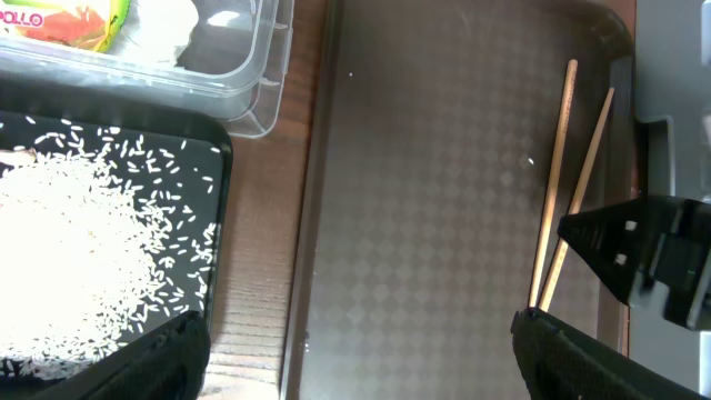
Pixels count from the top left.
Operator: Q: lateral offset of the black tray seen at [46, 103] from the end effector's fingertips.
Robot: 0.199 meters to the left
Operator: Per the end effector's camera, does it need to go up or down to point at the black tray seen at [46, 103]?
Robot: up
